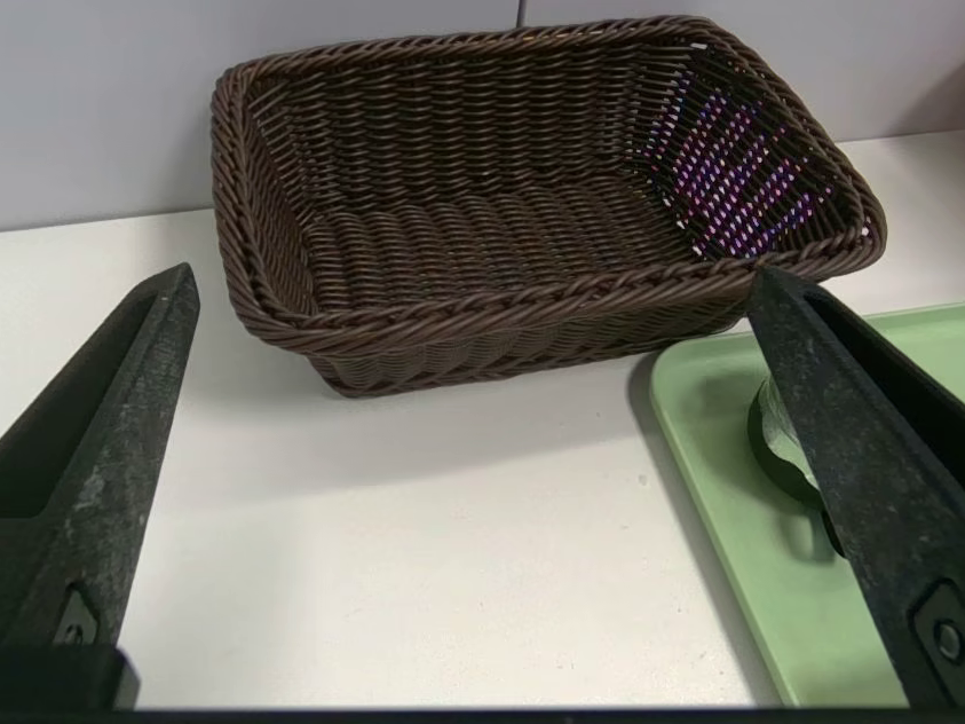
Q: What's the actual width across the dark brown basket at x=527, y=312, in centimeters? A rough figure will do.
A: 19 cm
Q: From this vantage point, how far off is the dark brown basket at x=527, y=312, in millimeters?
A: 295 mm
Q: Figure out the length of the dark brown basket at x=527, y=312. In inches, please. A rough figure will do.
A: 12 in
